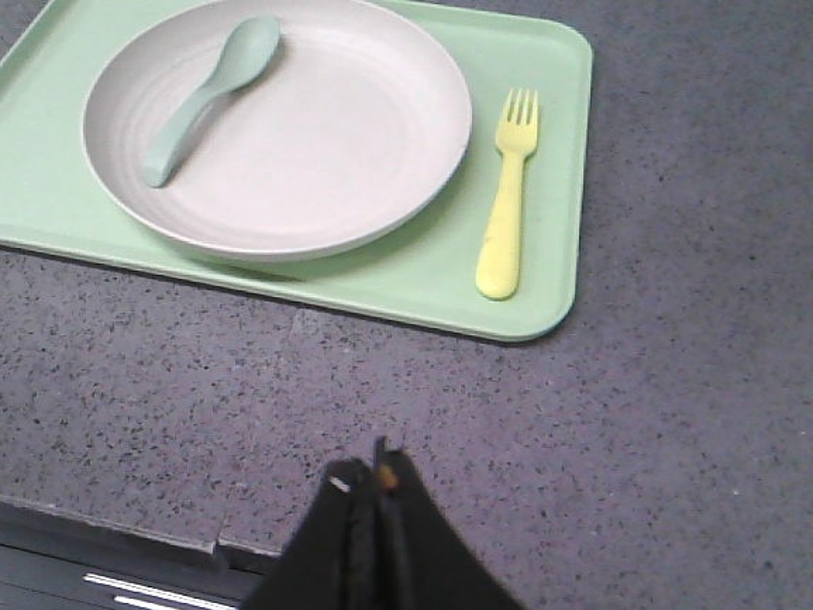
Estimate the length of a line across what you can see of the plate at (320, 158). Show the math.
True size ≈ 21.7 cm
Edge pixels: (82, 130), (469, 130)
Size in pixels = 469 - 82 = 387 px
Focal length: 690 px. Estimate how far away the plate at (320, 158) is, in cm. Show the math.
Depth = focal length * true size / size in pixels = 690 * 21.7 / 387 = 38.7 cm
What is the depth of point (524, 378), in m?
0.341
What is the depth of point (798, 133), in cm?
43.5
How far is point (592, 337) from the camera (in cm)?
35.4
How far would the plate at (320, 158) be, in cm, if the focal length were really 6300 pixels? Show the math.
Depth = focal length * true size / size in pixels = 6300 * 21.7 / 387 = 353.3 cm
